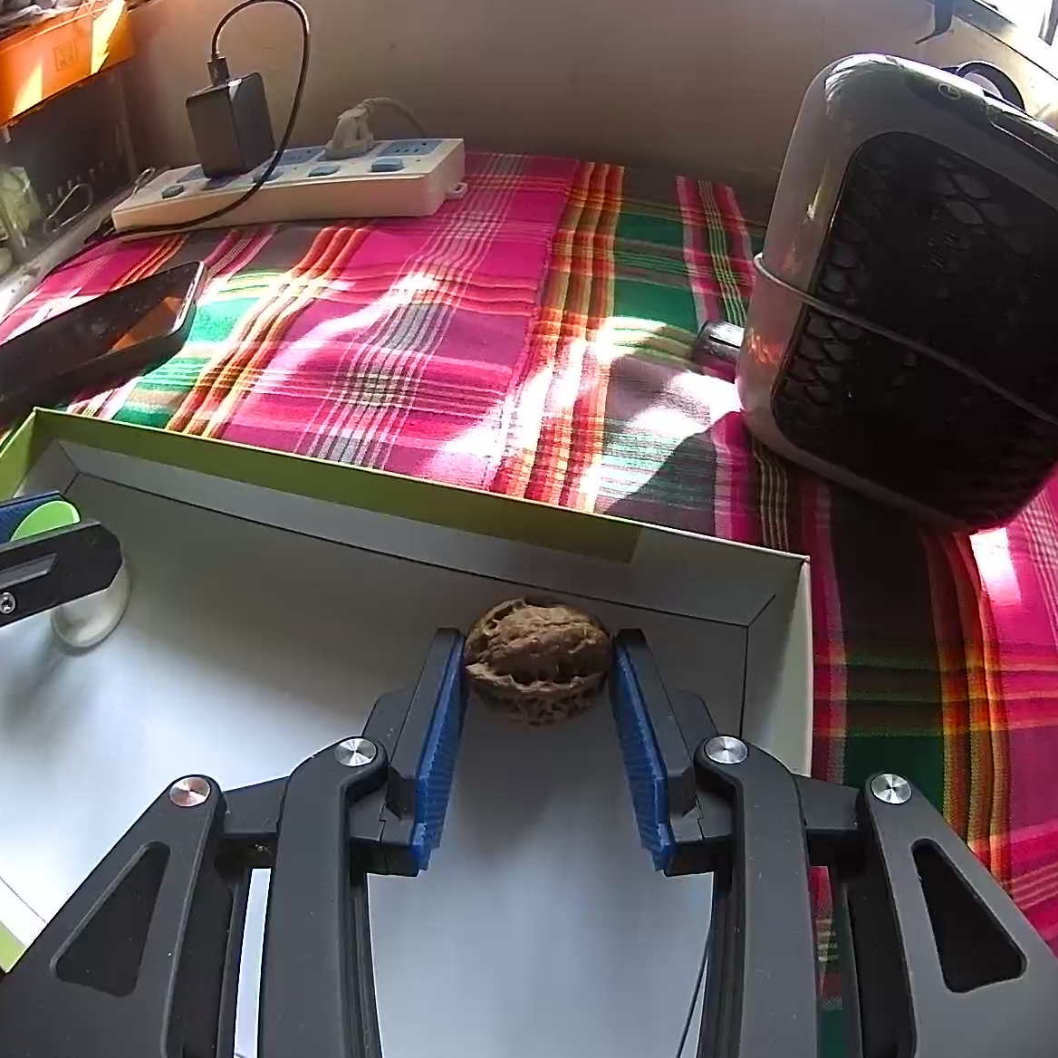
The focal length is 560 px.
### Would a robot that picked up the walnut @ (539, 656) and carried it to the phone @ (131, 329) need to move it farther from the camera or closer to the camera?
Farther

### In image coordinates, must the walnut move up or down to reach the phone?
Up

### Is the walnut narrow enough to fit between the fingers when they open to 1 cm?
No

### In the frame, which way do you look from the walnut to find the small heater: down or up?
Up

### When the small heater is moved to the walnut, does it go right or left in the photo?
Left

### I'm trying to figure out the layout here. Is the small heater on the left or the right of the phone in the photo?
Right

